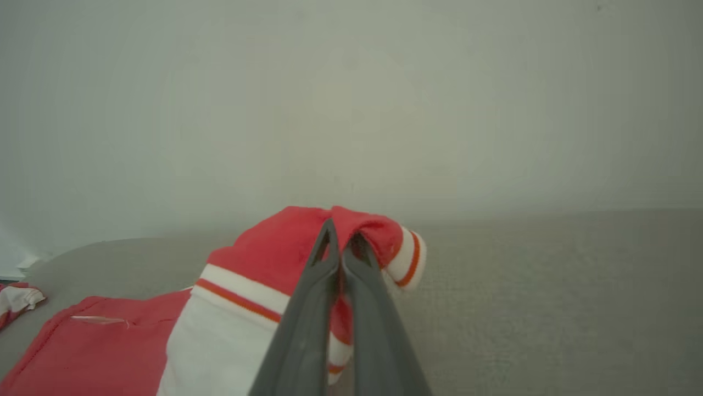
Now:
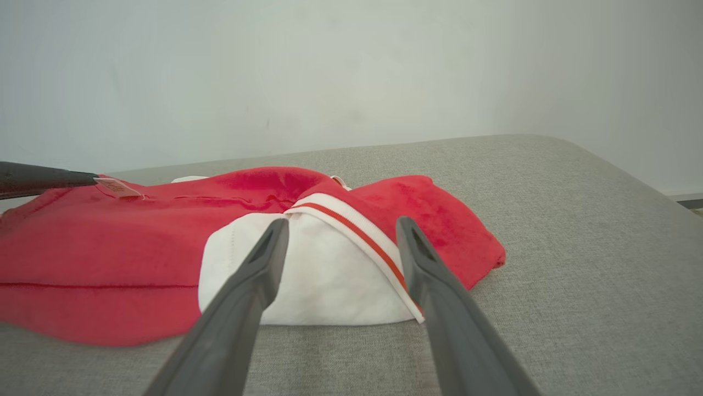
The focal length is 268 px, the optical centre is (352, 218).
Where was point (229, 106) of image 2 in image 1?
[291, 159]
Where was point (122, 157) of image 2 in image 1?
[191, 210]
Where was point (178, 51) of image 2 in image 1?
[239, 107]
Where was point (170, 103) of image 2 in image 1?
[233, 159]
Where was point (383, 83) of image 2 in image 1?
[468, 124]
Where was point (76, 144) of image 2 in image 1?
[150, 198]
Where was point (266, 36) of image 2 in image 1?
[329, 84]
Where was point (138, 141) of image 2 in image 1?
[204, 195]
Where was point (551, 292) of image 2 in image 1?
out of view
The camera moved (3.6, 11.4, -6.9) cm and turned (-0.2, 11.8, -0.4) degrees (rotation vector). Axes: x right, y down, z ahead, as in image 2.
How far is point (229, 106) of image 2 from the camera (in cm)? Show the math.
In image 1: (291, 159)
Lens distortion: small
With the camera's turn undone = (291, 159) rotated by (0.2, -11.8, 0.4) degrees = (230, 153)
Shift in y = 153 - 106 = 47 px
Pixels from centre = 153 - 218 = -65 px
Depth = (focal length * move down - pixels from centre * move ahead) / shift = (268 * 11.4 - (-65) * (-6.9)) / 47 = (3055.2 - 448.5) / 47 = 2606.7 / 47 = 55.5 cm
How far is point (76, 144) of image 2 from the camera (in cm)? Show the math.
In image 1: (150, 198)
Lens distortion: too large to triangulate
Depth ≈ 57.4 cm
